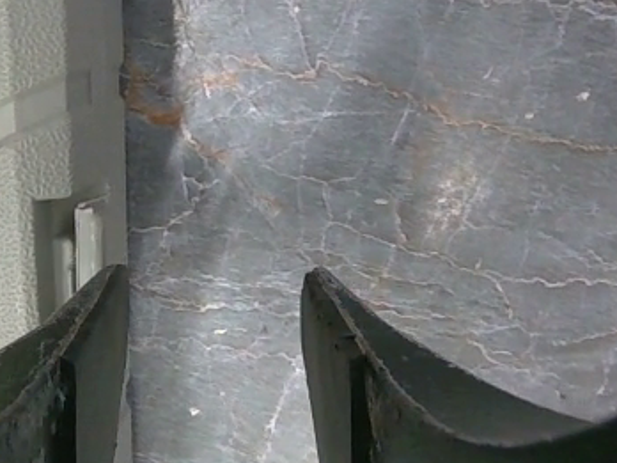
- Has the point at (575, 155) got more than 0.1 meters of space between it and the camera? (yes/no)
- yes
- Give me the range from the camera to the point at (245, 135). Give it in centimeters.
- 18.0 centimeters
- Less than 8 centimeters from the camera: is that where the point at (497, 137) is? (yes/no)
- no
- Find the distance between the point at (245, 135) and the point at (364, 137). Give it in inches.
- 1.2 inches
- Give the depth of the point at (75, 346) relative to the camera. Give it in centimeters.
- 9.7 centimeters
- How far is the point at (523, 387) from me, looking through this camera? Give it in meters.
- 0.195 meters
